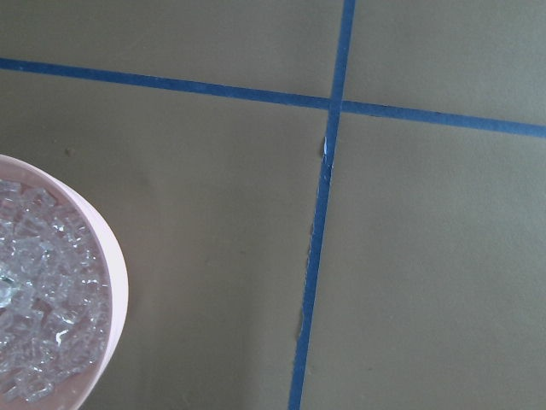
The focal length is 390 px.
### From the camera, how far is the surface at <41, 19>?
14.4 inches

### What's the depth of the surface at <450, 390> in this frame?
13.2 inches

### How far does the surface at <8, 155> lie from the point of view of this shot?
14.2 inches

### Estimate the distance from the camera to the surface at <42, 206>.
12.5 inches

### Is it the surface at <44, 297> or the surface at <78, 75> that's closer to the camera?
the surface at <44, 297>

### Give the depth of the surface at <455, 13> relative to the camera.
13.7 inches

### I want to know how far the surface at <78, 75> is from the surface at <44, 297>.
7.8 inches

